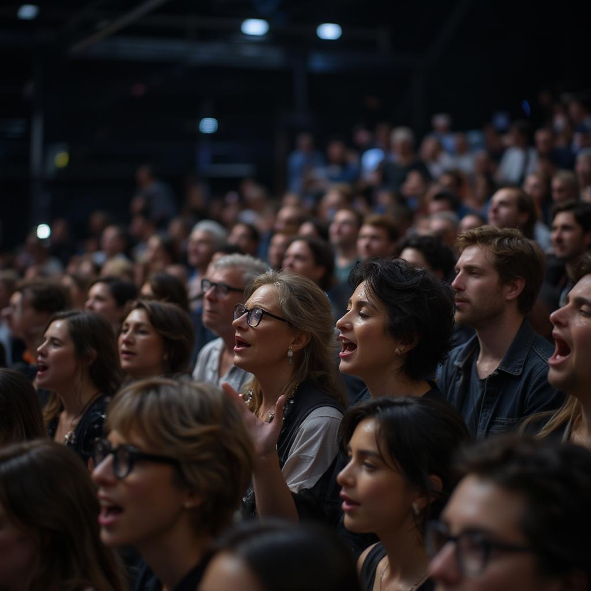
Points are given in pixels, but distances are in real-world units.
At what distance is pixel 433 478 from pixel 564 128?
315 inches

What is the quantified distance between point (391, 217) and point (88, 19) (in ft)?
19.8

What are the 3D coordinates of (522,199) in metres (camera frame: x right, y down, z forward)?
(1.42, -0.60, 5.42)

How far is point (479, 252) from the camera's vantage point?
12.0 ft

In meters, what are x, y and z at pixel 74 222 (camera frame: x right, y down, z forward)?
(-3.29, -1.09, 12.93)

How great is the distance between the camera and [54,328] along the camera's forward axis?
13.5ft

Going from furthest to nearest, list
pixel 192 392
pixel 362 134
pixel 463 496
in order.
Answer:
pixel 362 134, pixel 192 392, pixel 463 496

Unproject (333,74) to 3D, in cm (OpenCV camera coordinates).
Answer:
(58, -341, 1340)

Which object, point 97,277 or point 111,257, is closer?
point 97,277

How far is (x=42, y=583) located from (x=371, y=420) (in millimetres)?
937

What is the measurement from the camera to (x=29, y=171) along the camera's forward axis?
40.9 feet

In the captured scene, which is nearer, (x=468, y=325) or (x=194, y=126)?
(x=468, y=325)

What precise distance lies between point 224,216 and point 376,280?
7767 millimetres

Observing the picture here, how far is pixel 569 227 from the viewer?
16.2 ft

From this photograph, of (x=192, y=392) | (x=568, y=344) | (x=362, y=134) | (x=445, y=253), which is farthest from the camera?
(x=362, y=134)

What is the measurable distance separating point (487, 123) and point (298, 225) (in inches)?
235

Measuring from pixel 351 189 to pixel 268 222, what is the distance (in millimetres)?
1069

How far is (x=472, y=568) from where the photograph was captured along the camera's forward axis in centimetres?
152

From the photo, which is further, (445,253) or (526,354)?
(445,253)

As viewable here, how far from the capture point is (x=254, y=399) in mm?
3506

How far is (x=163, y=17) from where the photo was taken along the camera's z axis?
479 inches

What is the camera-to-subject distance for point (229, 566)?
5.06 feet

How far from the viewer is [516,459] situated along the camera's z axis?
1598mm
